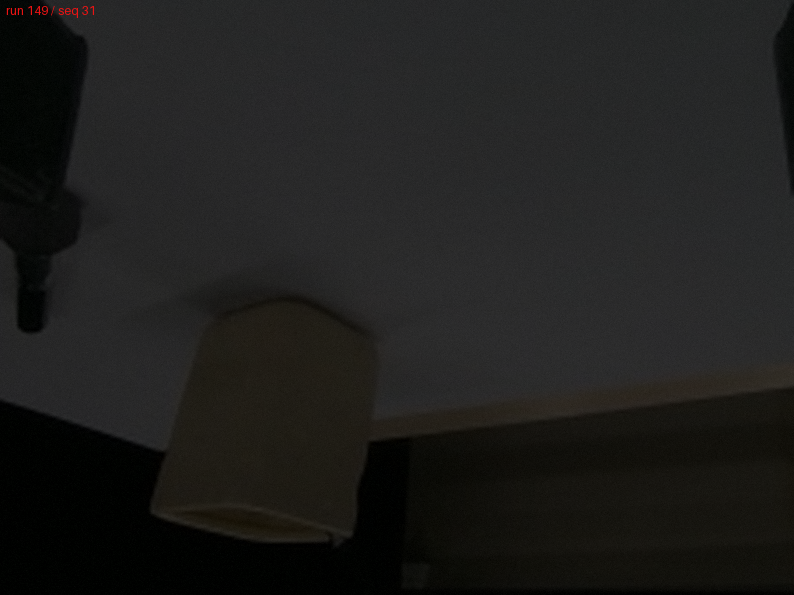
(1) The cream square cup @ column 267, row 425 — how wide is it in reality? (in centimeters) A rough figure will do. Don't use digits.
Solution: Ten centimetres.
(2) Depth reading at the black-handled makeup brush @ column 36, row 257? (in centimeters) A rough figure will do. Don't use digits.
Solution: Thirty-four centimetres.
